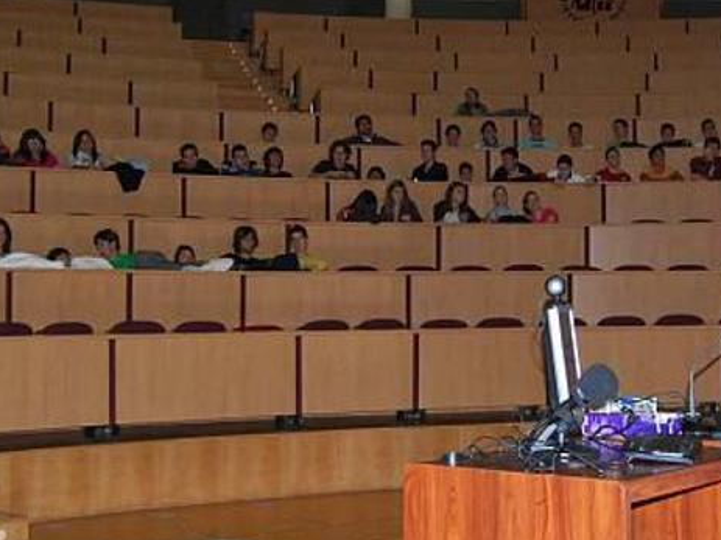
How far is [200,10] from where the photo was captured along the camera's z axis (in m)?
15.7

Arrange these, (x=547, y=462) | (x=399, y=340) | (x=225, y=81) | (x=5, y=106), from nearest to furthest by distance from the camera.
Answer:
(x=547, y=462) → (x=399, y=340) → (x=5, y=106) → (x=225, y=81)

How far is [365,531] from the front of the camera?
5.41 m

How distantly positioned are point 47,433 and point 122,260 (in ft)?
3.91

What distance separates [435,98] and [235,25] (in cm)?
564

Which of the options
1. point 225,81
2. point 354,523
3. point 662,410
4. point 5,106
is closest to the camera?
point 662,410

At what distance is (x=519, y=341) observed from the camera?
6.75 m

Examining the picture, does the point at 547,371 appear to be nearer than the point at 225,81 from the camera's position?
Yes

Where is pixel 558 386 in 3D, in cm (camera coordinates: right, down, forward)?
(44, 26, 275)

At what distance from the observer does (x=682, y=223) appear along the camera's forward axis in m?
8.15

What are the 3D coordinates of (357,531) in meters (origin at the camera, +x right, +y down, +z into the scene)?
(-0.01, 1.14, 5.42)

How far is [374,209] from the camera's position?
27.4 feet

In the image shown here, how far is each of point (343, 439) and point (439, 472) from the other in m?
3.95

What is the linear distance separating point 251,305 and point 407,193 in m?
2.03

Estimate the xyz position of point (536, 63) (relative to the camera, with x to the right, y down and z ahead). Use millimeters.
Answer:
(1700, -2001, 11829)

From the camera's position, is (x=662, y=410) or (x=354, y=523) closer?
(x=662, y=410)

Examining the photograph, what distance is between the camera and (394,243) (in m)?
8.07

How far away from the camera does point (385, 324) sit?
685 centimetres

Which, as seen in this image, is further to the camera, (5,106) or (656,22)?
(656,22)

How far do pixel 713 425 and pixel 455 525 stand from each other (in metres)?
0.93

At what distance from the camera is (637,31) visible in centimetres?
1280

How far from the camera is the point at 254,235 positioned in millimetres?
7491

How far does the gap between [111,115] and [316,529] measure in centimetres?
504
